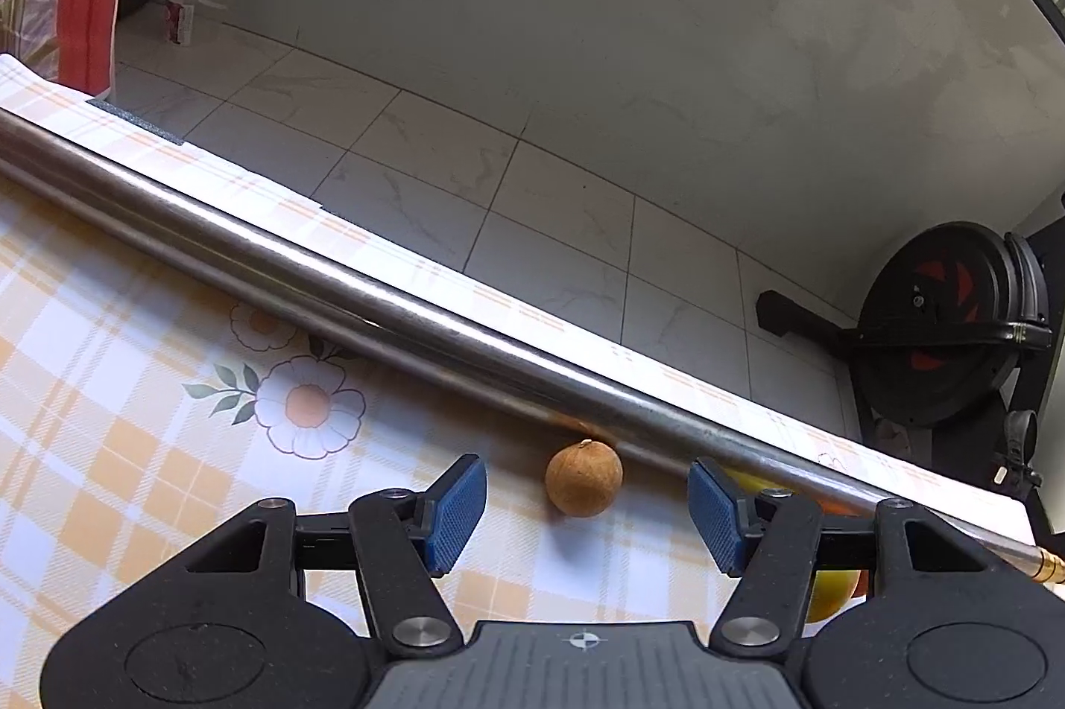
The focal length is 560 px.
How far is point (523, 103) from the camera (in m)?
1.130
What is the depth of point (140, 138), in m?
0.203
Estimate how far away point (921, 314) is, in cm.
102.7
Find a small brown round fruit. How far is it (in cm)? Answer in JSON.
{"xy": [586, 472], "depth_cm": 18.8}
